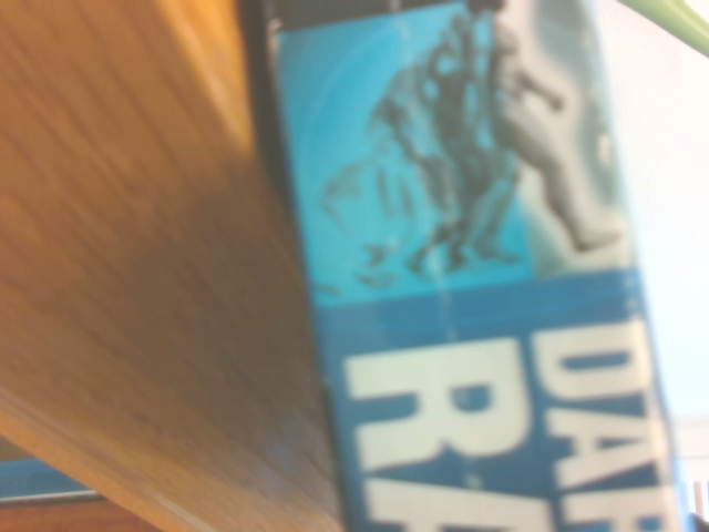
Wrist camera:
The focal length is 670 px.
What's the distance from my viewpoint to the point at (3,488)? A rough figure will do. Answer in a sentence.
The distance from the camera to the point at (3,488) is 254 mm.

